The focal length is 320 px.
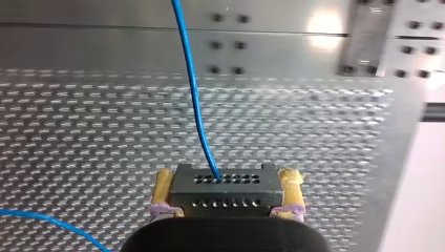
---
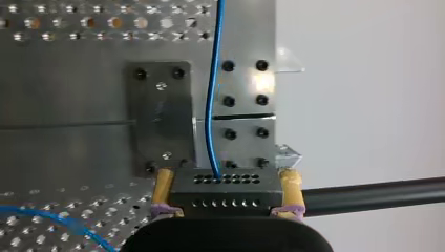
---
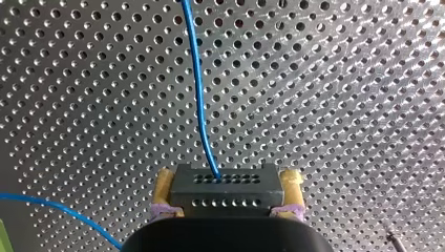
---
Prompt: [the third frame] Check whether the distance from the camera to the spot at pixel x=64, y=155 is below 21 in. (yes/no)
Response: yes

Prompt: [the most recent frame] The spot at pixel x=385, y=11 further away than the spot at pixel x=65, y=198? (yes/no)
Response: no

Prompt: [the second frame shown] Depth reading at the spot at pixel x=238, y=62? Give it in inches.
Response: 10.7 in

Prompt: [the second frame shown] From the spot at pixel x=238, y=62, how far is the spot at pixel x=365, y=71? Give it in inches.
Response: 5.7 in

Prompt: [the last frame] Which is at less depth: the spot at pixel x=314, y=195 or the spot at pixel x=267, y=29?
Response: the spot at pixel x=267, y=29

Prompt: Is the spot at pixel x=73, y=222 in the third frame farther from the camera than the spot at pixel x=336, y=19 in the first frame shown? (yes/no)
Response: yes

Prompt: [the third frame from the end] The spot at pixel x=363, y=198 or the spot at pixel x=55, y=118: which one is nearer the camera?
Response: the spot at pixel x=55, y=118

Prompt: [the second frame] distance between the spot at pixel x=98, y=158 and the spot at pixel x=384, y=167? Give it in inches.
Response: 12.0 in

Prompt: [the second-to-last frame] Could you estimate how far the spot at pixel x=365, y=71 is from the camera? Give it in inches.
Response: 12.9 in

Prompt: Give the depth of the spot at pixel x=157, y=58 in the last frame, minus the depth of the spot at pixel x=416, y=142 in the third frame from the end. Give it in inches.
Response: -6.9 in

